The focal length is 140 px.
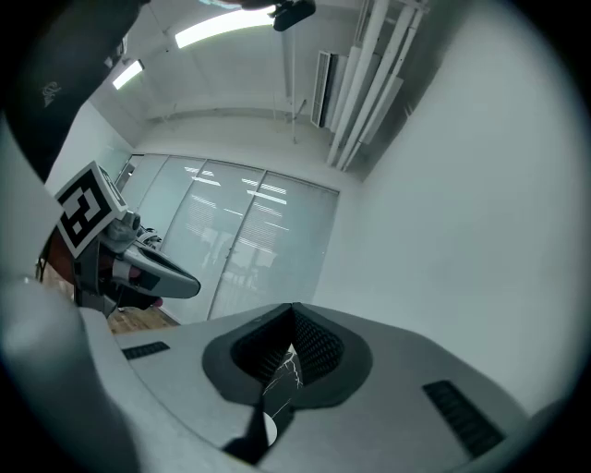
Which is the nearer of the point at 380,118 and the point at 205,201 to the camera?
the point at 380,118

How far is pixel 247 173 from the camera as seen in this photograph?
1.882 metres

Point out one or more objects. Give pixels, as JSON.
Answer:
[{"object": "plate", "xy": [269, 427]}]

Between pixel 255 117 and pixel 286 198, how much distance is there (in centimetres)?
194.9

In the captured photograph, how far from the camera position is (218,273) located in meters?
1.548

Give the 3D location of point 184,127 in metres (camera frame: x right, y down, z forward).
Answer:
(-2.538, -2.488, 2.198)

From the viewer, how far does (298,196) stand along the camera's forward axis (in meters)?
1.804

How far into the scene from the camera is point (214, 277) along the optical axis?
1.535m

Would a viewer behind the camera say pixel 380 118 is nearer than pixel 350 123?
Yes

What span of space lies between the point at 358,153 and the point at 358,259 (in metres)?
1.767

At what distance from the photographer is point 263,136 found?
2.030m

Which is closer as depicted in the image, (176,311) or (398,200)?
(398,200)

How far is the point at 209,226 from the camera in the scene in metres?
1.681

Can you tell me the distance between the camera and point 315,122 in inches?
57.43

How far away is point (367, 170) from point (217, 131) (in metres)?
2.775

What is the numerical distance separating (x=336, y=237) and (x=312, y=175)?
923 mm

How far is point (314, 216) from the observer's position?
68.34 inches

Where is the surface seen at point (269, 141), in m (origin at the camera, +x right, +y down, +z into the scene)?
(-0.415, -1.519, 1.999)
